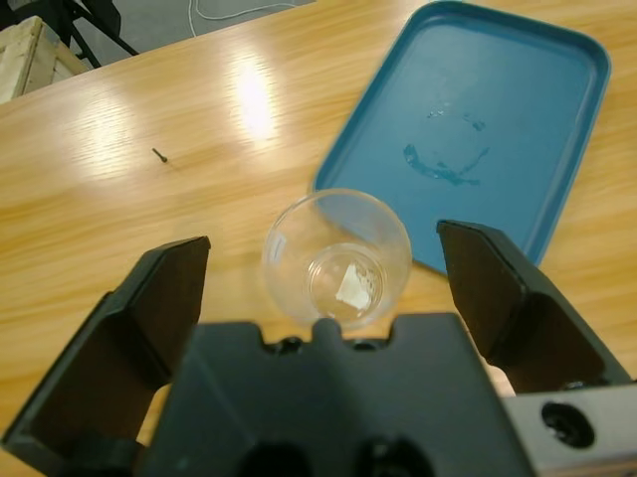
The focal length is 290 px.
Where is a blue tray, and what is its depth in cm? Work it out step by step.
Location: (470, 126)
Opposite edges: (366, 93), (573, 178)
Size in the image = sqrt((573 - 366)**2 + (178 - 93)**2) = 224 px
Physical size ~ 17.2 cm
Distance from the camera = focal length * physical size / size in the image = 290 * 17.2 / 224 = 22.3 cm
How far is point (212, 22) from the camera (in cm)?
151.5
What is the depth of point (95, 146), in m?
0.301
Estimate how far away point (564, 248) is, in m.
0.204
